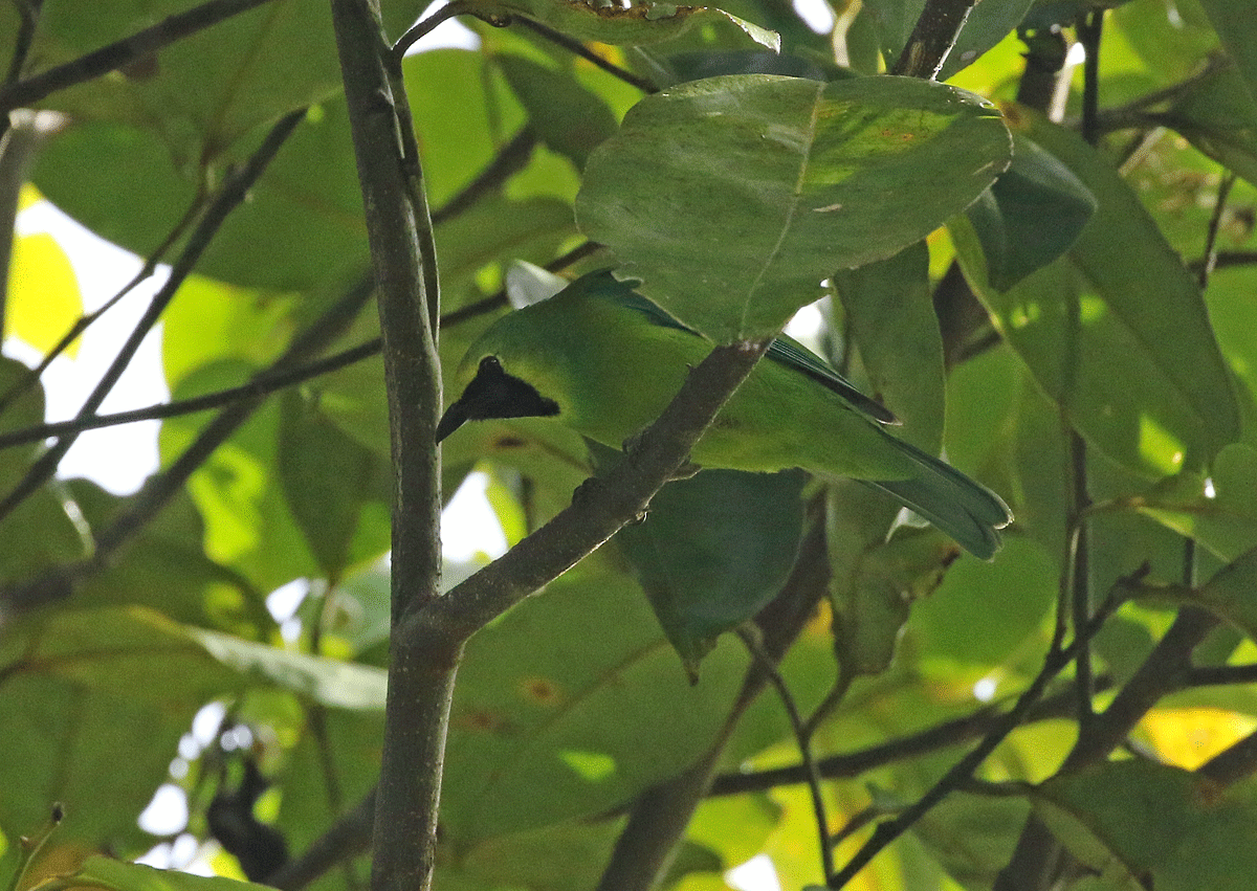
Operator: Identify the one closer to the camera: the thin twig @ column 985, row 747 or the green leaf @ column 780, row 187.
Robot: the green leaf
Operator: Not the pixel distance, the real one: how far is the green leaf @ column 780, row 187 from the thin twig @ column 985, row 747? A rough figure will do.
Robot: about 26 cm
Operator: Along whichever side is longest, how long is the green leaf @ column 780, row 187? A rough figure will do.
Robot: about 10 cm
